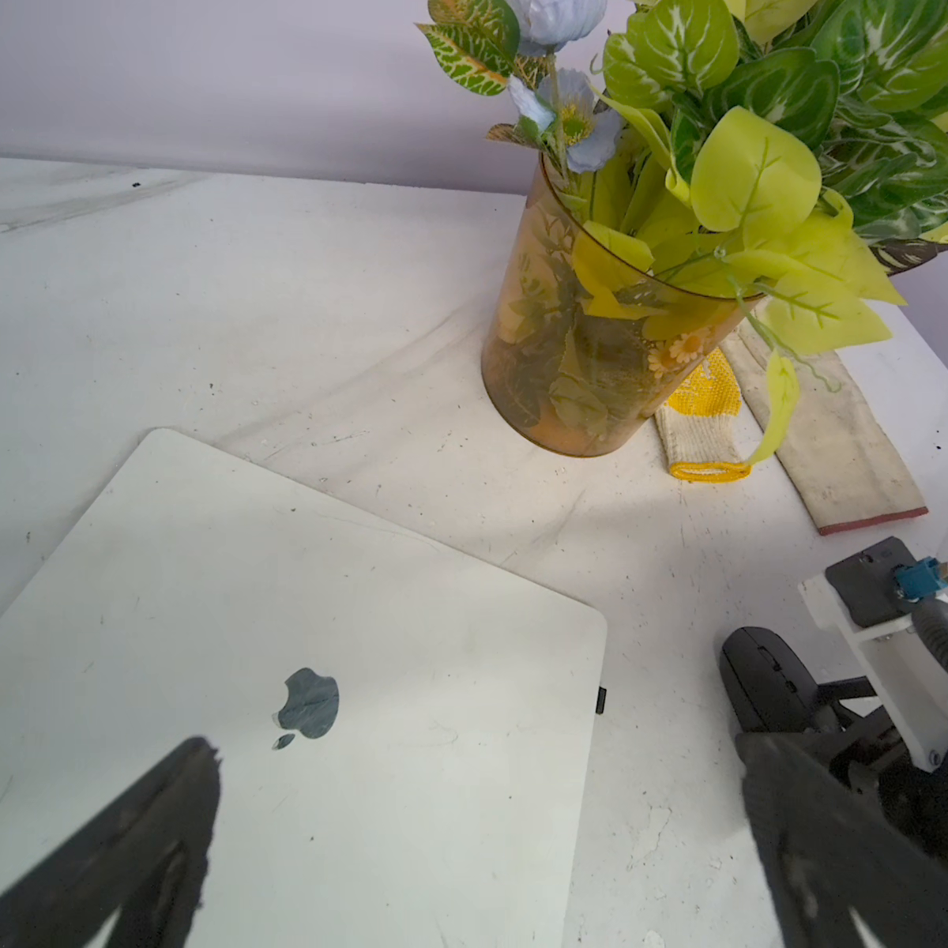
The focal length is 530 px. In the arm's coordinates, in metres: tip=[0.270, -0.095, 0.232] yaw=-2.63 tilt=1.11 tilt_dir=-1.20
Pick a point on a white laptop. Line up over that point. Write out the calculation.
White laptop: at (238, 624)
Going straight down, the gripper lands at: (380, 833)
Offset right in the image ≈ -0.085 m
Offset up in the image ≈ 0.087 m
Image right, in the arm's axes = (cos(yaw), sin(yaw)) = (cos(-2.63), sin(-2.63)) = (-0.872, -0.490)
Image up, in the arm's axes = (-sin(yaw), cos(yaw)) = (0.490, -0.872)
Move = offset right * image right + offset up * image up = -0.085 * (-0.872, -0.490) + 0.087 * (0.490, -0.872) = (0.117, -0.034) m
Goal = tip + move = (0.270, -0.095) + (0.117, -0.034) = (0.387, -0.129) m
Distance to move = sqrt(0.117^2 + (-0.034)^2) = 0.122 m
Lined up already (within 0.02 m)? 0.122 >= 0.02, so no
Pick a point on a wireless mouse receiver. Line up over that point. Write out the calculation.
Wireless mouse receiver: at (601, 699)
Going straight down, the gripper lands at: (380, 833)
Offset right in the image ≈ 0.124 m
Offset up in the image ≈ 0.064 m
Image right, in the arm's axes = (cos(yaw), sin(yaw)) = (cos(-2.63), sin(-2.63)) = (-0.872, -0.490)
Image up, in the arm's axes = (-sin(yaw), cos(yaw)) = (0.490, -0.872)
Move = offset right * image right + offset up * image up = 0.124 * (-0.872, -0.490) + 0.064 * (0.490, -0.872) = (-0.077, -0.117) m
Goal = tip + move = (0.270, -0.095) + (-0.077, -0.117) = (0.193, -0.212) m
Distance to move = sqrt((-0.077)^2 + (-0.117)^2) = 0.140 m
Lined up already (within 0.02 m)? 0.140 >= 0.02, so no
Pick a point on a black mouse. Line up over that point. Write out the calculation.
Black mouse: at (759, 678)
Going straight down, the gripper lands at: (380, 833)
Offset right in the image ≈ 0.229 m
Offset up in the image ≈ 0.079 m
Image right, in the arm's axes = (cos(yaw), sin(yaw)) = (cos(-2.63), sin(-2.63)) = (-0.872, -0.490)
Image up, in the arm's axes = (-sin(yaw), cos(yaw)) = (0.490, -0.872)
Move = offset right * image right + offset up * image up = 0.229 * (-0.872, -0.490) + 0.079 * (0.490, -0.872) = (-0.161, -0.181) m
Goal = tip + move = (0.270, -0.095) + (-0.161, -0.181) = (0.109, -0.276) m
Distance to move = sqrt((-0.161)^2 + (-0.181)^2) = 0.242 m
Lined up already (within 0.02 m)? 0.242 >= 0.02, so no
